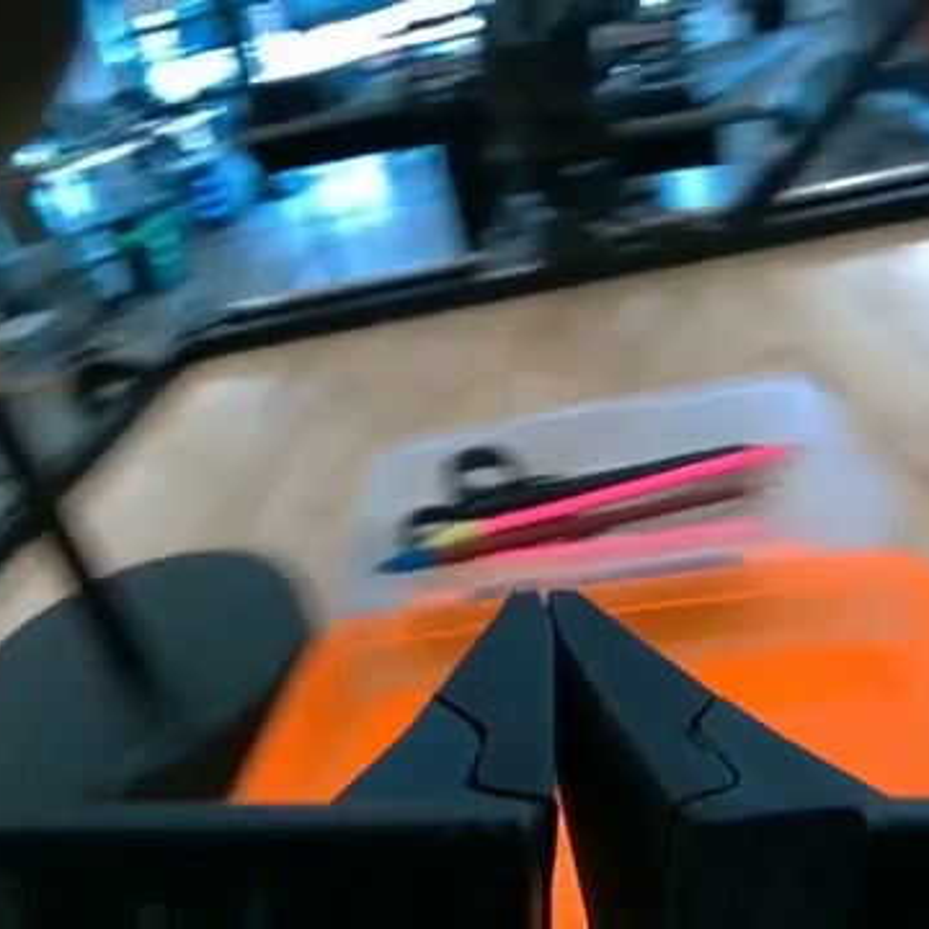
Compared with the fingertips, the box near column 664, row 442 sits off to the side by 84 mm to the right.
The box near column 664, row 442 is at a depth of 393 mm.
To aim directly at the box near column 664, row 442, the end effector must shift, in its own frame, down.
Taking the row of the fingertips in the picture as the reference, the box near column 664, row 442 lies above it.
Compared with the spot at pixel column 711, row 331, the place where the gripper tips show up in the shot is lower.
